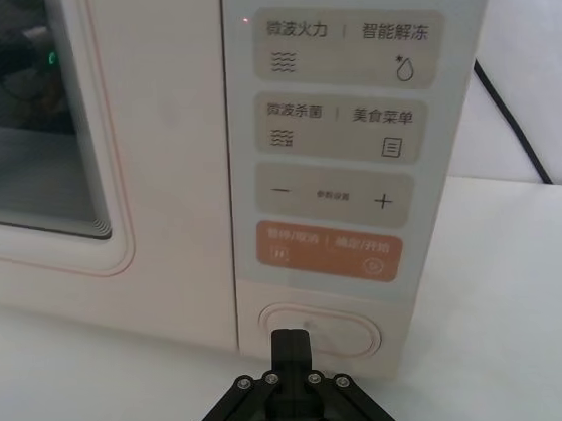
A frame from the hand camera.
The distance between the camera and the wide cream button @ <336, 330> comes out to 18.5 cm.
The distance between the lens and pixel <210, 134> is 14.8 cm.
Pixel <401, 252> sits 15.7 cm from the camera.
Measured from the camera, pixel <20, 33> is 14.8 cm away.
